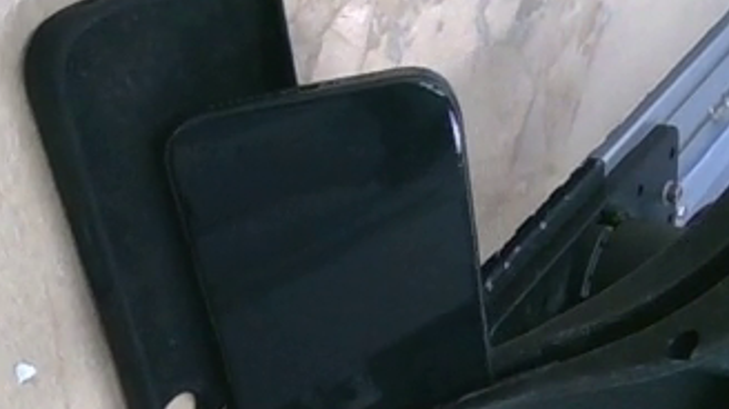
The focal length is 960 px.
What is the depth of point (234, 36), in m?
0.241
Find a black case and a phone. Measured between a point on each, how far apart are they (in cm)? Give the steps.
Black case: at (161, 50), depth ≈ 22.5 cm
Phone: at (318, 172), depth ≈ 22.8 cm
Offset in the image plane ≈ 4.7 cm
Depth offset = 22.8 - 22.5 = 0.3 cm
Distance = √(offset in the image plane² + depth offset²) = √(4.7² + 0.3²) = 4.7 cm
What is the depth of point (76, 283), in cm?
23.1
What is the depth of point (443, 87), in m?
0.218
